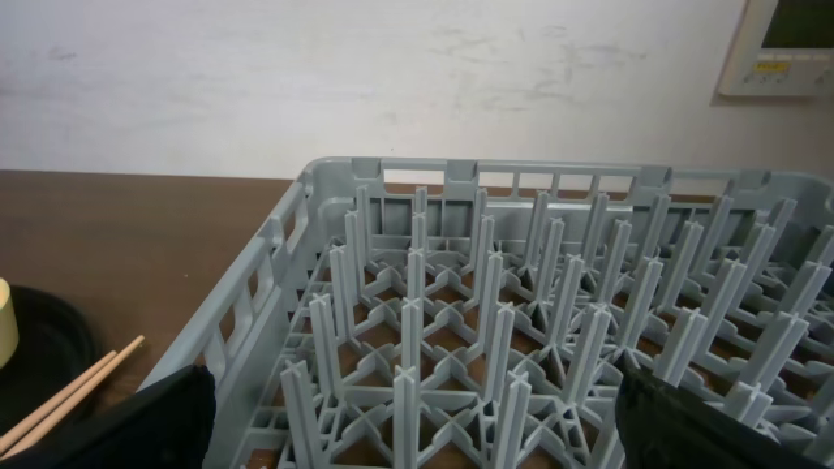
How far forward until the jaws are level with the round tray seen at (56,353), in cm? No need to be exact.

around 18 cm

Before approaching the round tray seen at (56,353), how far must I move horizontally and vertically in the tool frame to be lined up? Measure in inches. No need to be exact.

left by 11 in and down by 6 in

